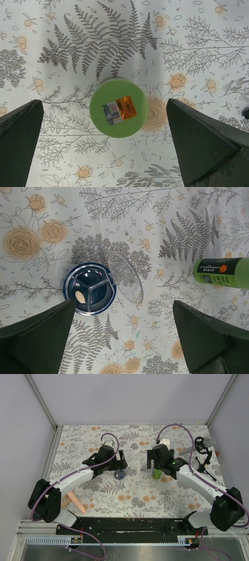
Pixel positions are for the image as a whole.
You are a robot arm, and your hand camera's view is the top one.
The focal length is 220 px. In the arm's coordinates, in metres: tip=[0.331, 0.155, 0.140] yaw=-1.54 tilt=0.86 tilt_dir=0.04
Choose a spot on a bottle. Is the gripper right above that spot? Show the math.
Bottle: pixel (118, 108)
Where the gripper would land: (105, 98)
Offset right in the image: about 0.011 m
Offset up in the image: about -0.008 m
Image right, in the arm's axes = (cos(yaw), sin(yaw)) = (cos(-1.54), sin(-1.54)) = (0.031, -1.000)
Image up, in the arm's axes = (-sin(yaw), cos(yaw)) = (1.000, 0.031)
Move = offset right * image right + offset up * image up = 0.011 * (0.031, -1.000) + (-0.008) * (1.000, 0.031) = (-0.008, -0.011) m
New position = tip + move = (0.331, 0.155) + (-0.008, -0.011) = (0.323, 0.144) m
Distance to move = sqrt((-0.008)^2 + (-0.011)^2) = 0.014 m
Lined up (within 0.02 m)? 0.014 < 0.02, so yes
